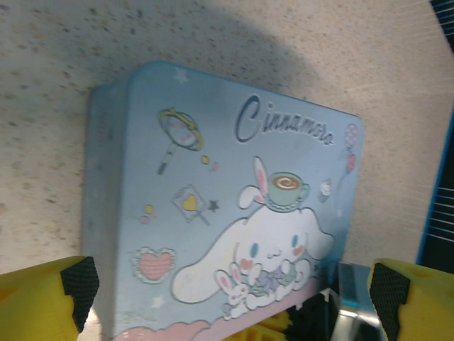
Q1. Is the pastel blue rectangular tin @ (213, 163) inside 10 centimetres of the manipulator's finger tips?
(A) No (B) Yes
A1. B

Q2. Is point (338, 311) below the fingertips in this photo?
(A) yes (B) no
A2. A

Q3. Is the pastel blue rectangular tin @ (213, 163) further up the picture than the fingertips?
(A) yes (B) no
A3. A

